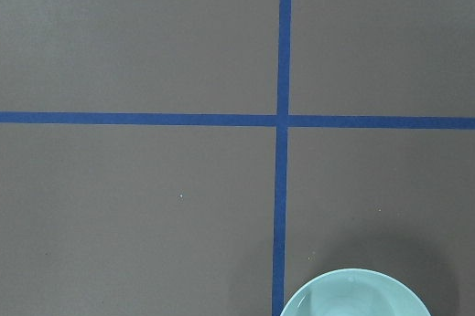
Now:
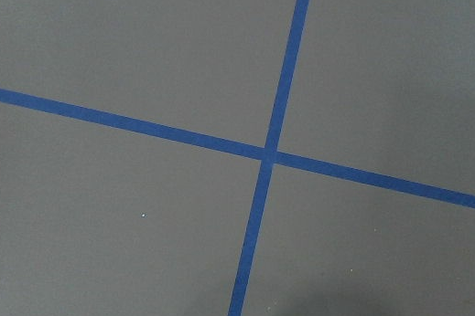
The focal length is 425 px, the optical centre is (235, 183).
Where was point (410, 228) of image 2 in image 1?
[430, 161]
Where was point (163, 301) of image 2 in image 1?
[213, 268]
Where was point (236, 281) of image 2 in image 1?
[274, 239]
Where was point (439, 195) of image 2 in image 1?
[453, 124]
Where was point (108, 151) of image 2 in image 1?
[141, 146]
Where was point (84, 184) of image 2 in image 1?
[126, 179]
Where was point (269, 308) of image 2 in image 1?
[309, 258]
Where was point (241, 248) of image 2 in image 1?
[273, 209]
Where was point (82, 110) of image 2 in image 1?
[113, 116]
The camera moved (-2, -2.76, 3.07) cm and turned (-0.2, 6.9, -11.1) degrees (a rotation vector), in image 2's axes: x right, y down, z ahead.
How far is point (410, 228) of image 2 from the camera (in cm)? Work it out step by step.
In image 1: (430, 161)
Lens distortion: small
With the camera's turn undone = (430, 161) rotated by (0.2, -6.9, 11.1) degrees = (372, 192)
Shift in x = 372 - 410 = -38 px
Pixels from centre = 372 - 235 = 137 px
Depth = (focal length × move right - pixels from centre × move ahead) / shift = (425 × (-2) - 137 × 3.07) / (-38) = (-850 - 420.59) / (-38) = -1270.59 / (-38) = 33.4 cm
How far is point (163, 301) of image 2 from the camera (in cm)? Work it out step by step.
In image 1: (213, 268)
Lens distortion: small
With the camera's turn undone = (213, 268) rotated by (0.2, -6.9, 11.1) degrees = (145, 257)
Shift in y = 257 - 301 = -44 px
Pixels from centre = 257 - 183 = 74 px
Depth = (focal length × move down - pixels from centre × move ahead) / shift = (425 × (-2.76) - 74 × 3.07) / (-44) = (-1173 - 227.18) / (-44) = -1400.18 / (-44) = 31.8 cm
